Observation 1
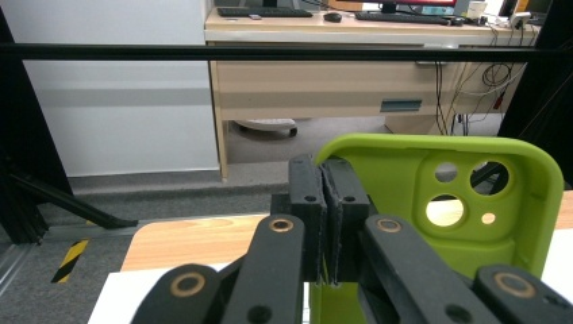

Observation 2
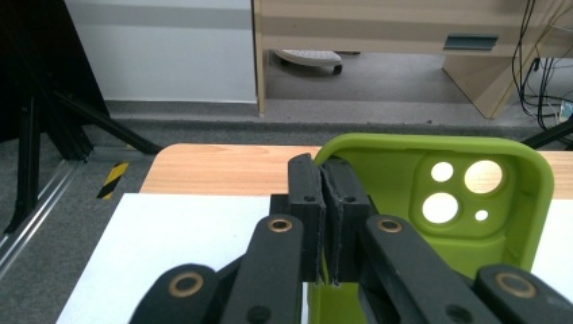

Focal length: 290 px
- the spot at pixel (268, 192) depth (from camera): 0.31 m.
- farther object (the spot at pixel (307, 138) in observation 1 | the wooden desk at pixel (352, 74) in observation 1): The spot at pixel (307, 138) in observation 1.
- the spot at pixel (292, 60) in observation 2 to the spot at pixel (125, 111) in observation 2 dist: 0.95 m.
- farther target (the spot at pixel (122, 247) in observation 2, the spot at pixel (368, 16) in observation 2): The spot at pixel (368, 16) in observation 2.
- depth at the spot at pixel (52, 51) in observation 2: 0.96 m.
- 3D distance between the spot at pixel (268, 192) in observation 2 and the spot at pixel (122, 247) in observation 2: 0.14 m.
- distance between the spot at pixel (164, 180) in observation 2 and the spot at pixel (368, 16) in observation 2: 1.15 m.
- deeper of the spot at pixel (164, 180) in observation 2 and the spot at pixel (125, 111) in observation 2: The spot at pixel (125, 111) in observation 2.
